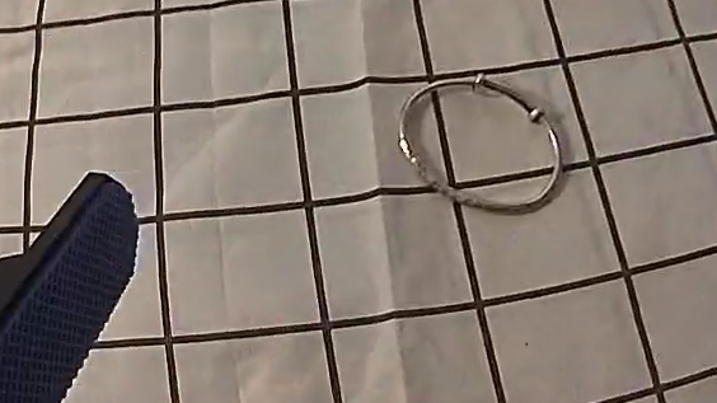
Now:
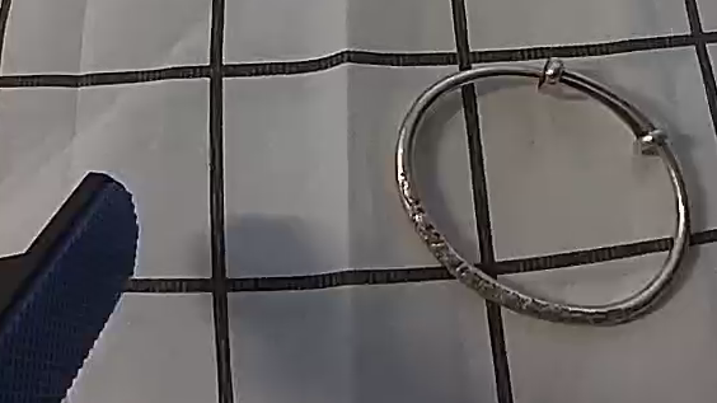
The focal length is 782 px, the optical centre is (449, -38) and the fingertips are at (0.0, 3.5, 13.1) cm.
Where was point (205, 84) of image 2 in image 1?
[288, 100]
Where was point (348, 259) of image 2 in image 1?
[378, 183]
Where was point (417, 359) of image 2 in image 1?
[420, 233]
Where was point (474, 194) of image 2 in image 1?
[441, 148]
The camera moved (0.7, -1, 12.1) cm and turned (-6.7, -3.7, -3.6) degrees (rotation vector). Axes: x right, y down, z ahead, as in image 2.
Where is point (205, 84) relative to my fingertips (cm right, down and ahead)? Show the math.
In image 1: (288, 100)
Lens distortion: small
Without the rotation = (288, 100) rotated by (6.7, 3.7, 3.6) degrees = (336, -2)
Disparity in x = 336 − 205 = 131 px
Pixels from centre = 336 − 449 = -113 px
Depth = (focal length × move right − pixels from centre × move ahead) ÷ disparity = (782 × 0.7 − (-113) × 12.1) ÷ 131 = (547.4 − (-1367.3)) ÷ 131 = 1914.7 ÷ 131 = 14.6 cm
Right of the camera ≈ -4.8 cm
Down from the camera ≈ 2.4 cm
From the fingertips = (right, down, depth) − fingertips = (-4.8, 2.4, 14.6) − (0.0, 3.5, 13.1) = (-4.8, -1.1, 1.5) cm
Would closing now pinch that exact spot? no
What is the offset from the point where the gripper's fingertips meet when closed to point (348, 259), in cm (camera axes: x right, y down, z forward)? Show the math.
In image 1: (378, 183)
Lens distortion: significant, but it mostly cancels in the depth
Without the rotation = (378, 183) rotated by (6.7, 3.7, 3.6) degrees = (419, 83)
Disparity in y = 83 − 259 = -176 px
Pixels from centre = 83 − (-38) = 121 px
Depth = (focal length × move down − pixels from centre × move ahead) ÷ disparity = (782 × (-1) − 121 × 12.1) ÷ (-176) = (-782 − 1464.1) ÷ (-176) = -2246.1 ÷ (-176) = 12.8 cm
Right of the camera ≈ -1.7 cm
Down from the camera ≈ 5.1 cm
From the fingertips = (right, down, depth) − fingertips = (-1.7, 5.1, 12.8) − (0.0, 3.5, 13.1) = (-1.7, 1.6, -0.3) cm
Would closing now pinch that exact spot? maybe
